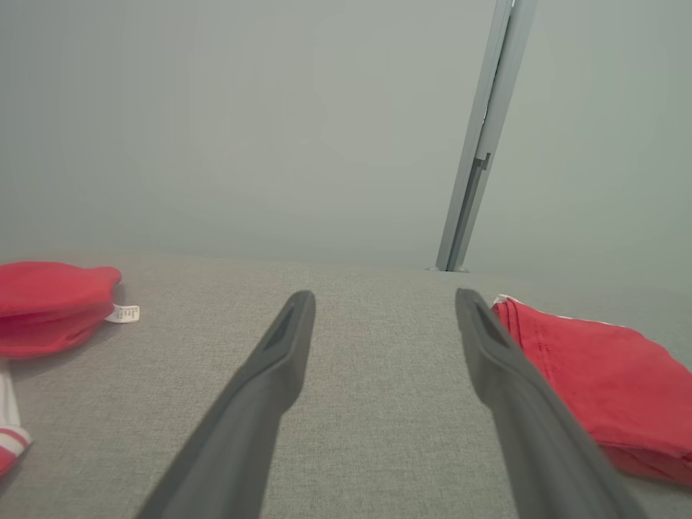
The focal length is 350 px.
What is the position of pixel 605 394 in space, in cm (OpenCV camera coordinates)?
(18.0, 9.4, 22.0)

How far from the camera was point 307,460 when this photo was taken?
0.211 meters

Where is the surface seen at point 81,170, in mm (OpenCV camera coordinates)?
(-455, -154, 664)

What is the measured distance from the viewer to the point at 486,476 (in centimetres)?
20.5

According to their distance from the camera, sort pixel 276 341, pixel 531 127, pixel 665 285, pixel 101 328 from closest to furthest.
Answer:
pixel 276 341 → pixel 101 328 → pixel 531 127 → pixel 665 285

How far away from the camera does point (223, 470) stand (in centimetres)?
6.0

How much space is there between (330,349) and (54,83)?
64.4 centimetres

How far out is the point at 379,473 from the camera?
0.205m

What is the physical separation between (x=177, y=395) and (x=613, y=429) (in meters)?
0.289

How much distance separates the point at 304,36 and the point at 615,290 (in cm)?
63.8

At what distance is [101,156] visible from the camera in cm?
65.7

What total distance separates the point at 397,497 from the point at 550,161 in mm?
733

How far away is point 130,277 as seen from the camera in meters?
0.401

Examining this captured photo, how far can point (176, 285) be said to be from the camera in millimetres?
387

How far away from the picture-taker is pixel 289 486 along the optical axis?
7.76 inches

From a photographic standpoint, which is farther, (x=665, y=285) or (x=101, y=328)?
(x=665, y=285)

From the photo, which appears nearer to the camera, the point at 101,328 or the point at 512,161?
the point at 101,328

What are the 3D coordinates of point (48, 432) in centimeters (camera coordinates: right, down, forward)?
(-17.7, 10.3, 22.0)

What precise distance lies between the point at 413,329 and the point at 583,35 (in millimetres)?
661

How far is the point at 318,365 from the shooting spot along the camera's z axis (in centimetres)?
28.4

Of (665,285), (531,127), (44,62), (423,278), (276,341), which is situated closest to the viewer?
(276,341)

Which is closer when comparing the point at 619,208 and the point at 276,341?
the point at 276,341

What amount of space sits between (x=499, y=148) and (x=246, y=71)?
19.10 inches
